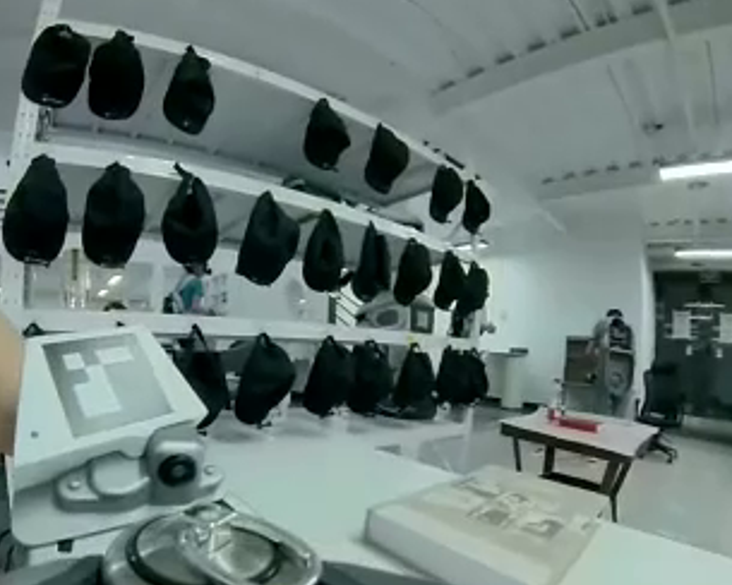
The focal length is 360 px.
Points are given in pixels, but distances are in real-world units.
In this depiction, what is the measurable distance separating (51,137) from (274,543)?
171.5cm

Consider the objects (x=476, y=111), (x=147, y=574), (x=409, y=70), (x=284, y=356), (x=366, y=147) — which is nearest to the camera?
(x=147, y=574)

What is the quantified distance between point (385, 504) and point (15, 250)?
0.851 m

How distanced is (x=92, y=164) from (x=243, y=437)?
0.865 meters

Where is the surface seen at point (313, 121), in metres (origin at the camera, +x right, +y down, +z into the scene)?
(-0.145, -0.582, 1.236)

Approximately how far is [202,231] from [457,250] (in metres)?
1.271

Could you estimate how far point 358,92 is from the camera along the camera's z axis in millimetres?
2780

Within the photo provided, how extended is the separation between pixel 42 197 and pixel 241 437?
82.6 cm

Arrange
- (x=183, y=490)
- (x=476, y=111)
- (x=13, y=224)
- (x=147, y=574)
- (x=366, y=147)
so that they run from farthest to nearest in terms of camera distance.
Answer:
(x=476, y=111)
(x=366, y=147)
(x=13, y=224)
(x=183, y=490)
(x=147, y=574)

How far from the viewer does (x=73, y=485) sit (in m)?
0.094

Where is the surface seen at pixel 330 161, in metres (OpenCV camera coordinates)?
(-0.104, -0.450, 1.287)

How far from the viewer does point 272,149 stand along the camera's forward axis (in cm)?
159.5

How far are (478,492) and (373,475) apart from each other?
0.186 meters

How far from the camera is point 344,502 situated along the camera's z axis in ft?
1.348

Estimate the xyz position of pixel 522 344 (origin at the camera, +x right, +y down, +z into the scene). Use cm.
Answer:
(217.6, 63.3, 528.6)

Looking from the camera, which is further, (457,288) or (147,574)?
(457,288)

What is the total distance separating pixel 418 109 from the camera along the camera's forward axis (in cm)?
292.2

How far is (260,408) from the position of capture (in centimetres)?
95.3

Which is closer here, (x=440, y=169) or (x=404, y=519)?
(x=404, y=519)

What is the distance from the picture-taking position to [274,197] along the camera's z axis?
1.101 metres

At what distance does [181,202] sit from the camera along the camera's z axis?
84.9 cm

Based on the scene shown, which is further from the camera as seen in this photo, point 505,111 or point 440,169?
point 505,111

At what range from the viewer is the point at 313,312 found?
5219mm
